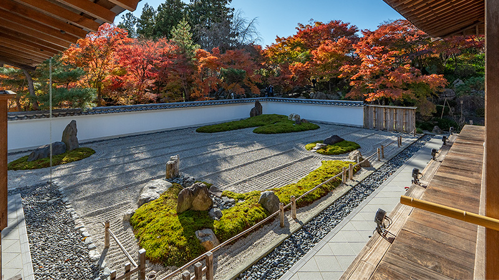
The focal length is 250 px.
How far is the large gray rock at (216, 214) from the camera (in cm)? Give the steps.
Edge pixels: (208, 213), (222, 214)
True size ≈ 27.8 cm
Apparent size = √((222 − 208)² + (214 − 213)²) = 14 px
Depth = focal length × true size ÷ apparent size = 250 × 27.8 ÷ 14 = 496.4 cm
